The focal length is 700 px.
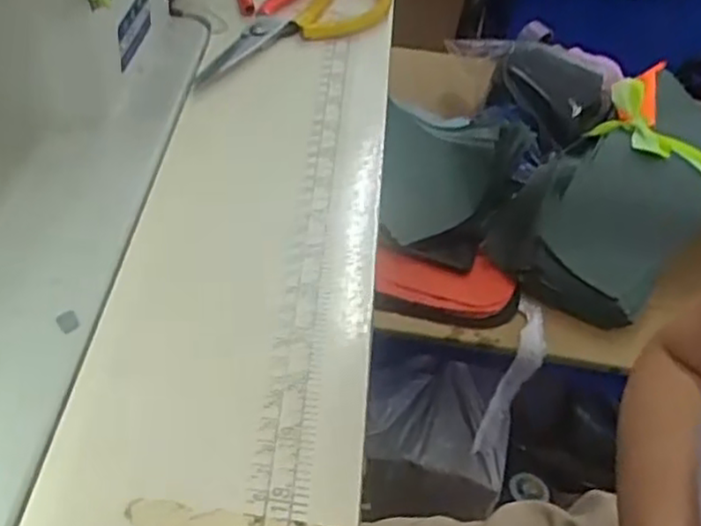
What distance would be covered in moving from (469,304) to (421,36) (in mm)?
851

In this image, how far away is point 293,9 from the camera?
51.0 centimetres

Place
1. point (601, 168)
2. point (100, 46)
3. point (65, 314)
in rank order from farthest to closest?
point (601, 168) > point (100, 46) > point (65, 314)

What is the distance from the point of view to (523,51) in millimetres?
766

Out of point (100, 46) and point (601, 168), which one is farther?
point (601, 168)

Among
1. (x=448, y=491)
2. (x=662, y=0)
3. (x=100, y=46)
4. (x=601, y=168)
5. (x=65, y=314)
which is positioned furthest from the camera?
(x=662, y=0)

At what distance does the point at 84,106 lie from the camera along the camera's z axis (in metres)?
0.38

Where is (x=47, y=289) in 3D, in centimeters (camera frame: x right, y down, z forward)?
(-13.7, 1.2, 30.4)

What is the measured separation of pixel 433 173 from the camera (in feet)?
2.85

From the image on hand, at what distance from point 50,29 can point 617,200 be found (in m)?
0.52

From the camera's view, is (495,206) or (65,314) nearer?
(65,314)

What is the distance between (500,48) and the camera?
2.546 feet

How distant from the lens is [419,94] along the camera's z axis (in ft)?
2.75

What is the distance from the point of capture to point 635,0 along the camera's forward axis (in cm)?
132.2

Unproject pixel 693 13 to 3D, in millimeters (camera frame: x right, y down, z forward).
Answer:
(618, -453, 1340)

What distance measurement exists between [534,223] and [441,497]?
13.16 inches

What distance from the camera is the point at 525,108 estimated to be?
29.12 inches

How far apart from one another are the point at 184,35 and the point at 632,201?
1.411 ft

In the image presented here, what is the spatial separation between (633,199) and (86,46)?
20.14 inches

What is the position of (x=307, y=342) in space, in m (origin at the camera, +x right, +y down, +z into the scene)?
(-0.020, 0.036, 0.313)

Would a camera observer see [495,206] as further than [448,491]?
No

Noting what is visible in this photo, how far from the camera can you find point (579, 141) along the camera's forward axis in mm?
739

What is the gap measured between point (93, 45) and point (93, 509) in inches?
8.80
